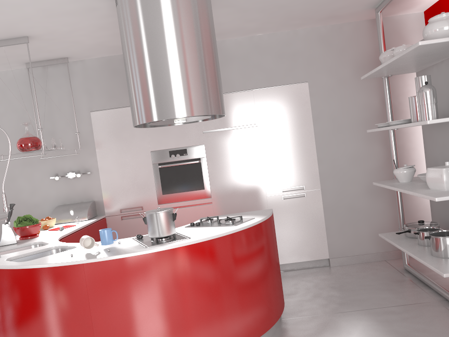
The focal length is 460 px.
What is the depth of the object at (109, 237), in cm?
305.5
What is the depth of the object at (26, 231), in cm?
403.3
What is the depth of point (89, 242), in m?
2.941
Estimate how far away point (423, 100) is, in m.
3.352
